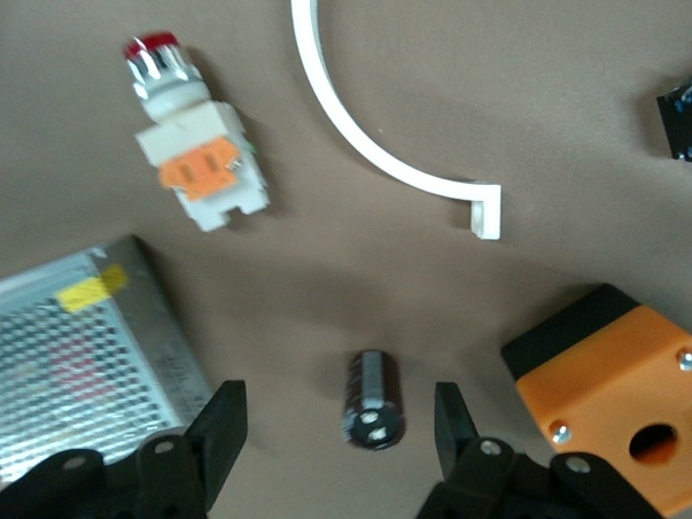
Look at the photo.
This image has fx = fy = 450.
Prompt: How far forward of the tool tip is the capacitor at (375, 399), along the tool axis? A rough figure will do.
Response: 3 cm

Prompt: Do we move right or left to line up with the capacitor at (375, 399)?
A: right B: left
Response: A

